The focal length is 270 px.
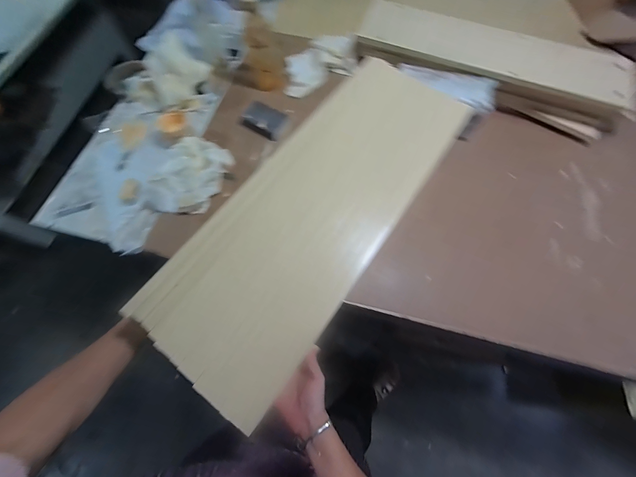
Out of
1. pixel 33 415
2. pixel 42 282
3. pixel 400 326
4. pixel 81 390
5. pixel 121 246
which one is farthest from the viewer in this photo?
pixel 42 282

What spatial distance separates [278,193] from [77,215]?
1.799ft

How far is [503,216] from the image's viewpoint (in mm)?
664

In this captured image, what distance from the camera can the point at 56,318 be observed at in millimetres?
1626

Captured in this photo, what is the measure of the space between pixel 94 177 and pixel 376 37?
0.777 m

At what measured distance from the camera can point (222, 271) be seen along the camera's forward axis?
397 millimetres

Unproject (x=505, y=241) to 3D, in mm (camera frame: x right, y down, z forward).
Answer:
(445, 7, 649)

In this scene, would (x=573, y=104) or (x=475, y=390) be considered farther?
(x=475, y=390)

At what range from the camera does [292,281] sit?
1.278 feet

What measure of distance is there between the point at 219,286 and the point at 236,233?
8.1 cm

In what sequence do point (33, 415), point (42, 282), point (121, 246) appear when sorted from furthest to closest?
point (42, 282), point (121, 246), point (33, 415)

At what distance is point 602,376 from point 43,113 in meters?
3.147

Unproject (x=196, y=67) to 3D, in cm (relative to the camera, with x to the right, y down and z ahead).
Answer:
(-32.1, -44.9, 72.0)

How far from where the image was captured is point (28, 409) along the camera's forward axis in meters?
0.323

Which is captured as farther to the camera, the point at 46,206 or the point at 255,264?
the point at 46,206

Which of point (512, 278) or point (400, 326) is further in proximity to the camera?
point (400, 326)

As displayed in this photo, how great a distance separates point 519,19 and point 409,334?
1.221 m

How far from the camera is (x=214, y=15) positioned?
85.9 centimetres

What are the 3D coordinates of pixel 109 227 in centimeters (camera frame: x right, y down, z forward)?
(-46.6, -2.4, 60.9)

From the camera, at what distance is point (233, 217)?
41.9 cm

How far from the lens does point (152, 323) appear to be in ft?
1.198

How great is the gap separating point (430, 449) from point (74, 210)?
61.51 inches

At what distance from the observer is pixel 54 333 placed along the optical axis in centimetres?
164.2
